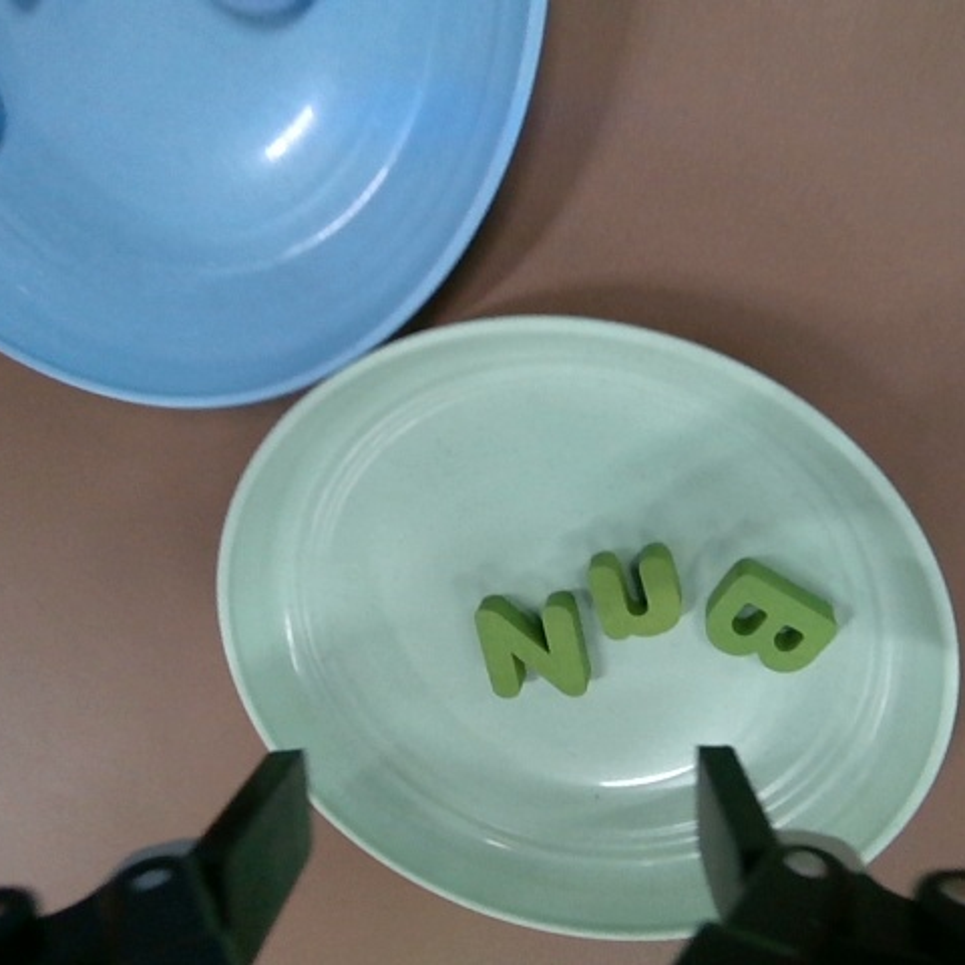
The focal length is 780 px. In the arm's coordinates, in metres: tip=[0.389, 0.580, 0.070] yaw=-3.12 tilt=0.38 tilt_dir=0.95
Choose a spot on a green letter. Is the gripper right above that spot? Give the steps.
Green letter: pixel (517, 642)
Going straight down, the gripper lands at: (564, 613)
Offset right in the picture ≈ -0.013 m
Offset up in the picture ≈ -0.011 m
Picture right, in the arm's axes = (cos(yaw), sin(yaw)) = (cos(-3.12), sin(-3.12)) = (-1.000, -0.022)
Picture up, in the arm's axes = (-sin(yaw), cos(yaw)) = (0.022, -1.000)
Move = offset right * picture right + offset up * picture up = -0.013 * (-1.000, -0.022) + (-0.011) * (0.022, -1.000) = (0.013, 0.011) m
New position = tip + move = (0.389, 0.580) + (0.013, 0.011) = (0.402, 0.591) m
Length of the move = sqrt(0.013^2 + 0.011^2) = 0.017 m
Lined up (within 0.02 m)? 0.017 < 0.02, so yes
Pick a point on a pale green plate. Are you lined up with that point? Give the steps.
Pale green plate: pixel (463, 467)
Going straight down, the gripper lands at: (564, 613)
Offset right in the picture ≈ -0.029 m
Offset up in the picture ≈ 0.039 m
Picture right, in the arm's axes = (cos(yaw), sin(yaw)) = (cos(-3.12), sin(-3.12)) = (-1.000, -0.022)
Picture up, in the arm's axes = (-sin(yaw), cos(yaw)) = (0.022, -1.000)
Move = offset right * picture right + offset up * picture up = -0.029 * (-1.000, -0.022) + 0.039 * (0.022, -1.000) = (0.030, -0.038) m
New position = tip + move = (0.389, 0.580) + (0.030, -0.038) = (0.419, 0.542) m
Length of the move = sqrt(0.030^2 + (-0.038)^2) = 0.048 m
Lined up (within 0.02 m)? 0.048 >= 0.02, so no
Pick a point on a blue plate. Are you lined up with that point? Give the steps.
Blue plate: pixel (218, 200)
Going straight down, the gripper lands at: (564, 613)
Offset right in the picture ≈ -0.091 m
Offset up in the picture ≈ 0.108 m
Picture right, in the arm's axes = (cos(yaw), sin(yaw)) = (cos(-3.12), sin(-3.12)) = (-1.000, -0.022)
Picture up, in the arm's axes = (-sin(yaw), cos(yaw)) = (0.022, -1.000)
Move = offset right * picture right + offset up * picture up = -0.091 * (-1.000, -0.022) + 0.108 * (0.022, -1.000) = (0.093, -0.106) m
New position = tip + move = (0.389, 0.580) + (0.093, -0.106) = (0.482, 0.474) m
Length of the move = sqrt(0.093^2 + (-0.106)^2) = 0.141 m
Lined up (within 0.02 m)? 0.141 >= 0.02, so no
